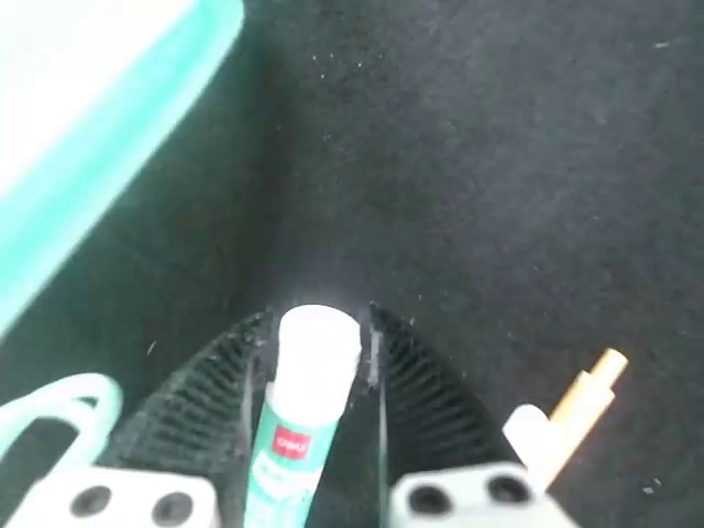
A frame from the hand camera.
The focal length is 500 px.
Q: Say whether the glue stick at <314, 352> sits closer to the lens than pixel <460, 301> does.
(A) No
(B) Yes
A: (B)
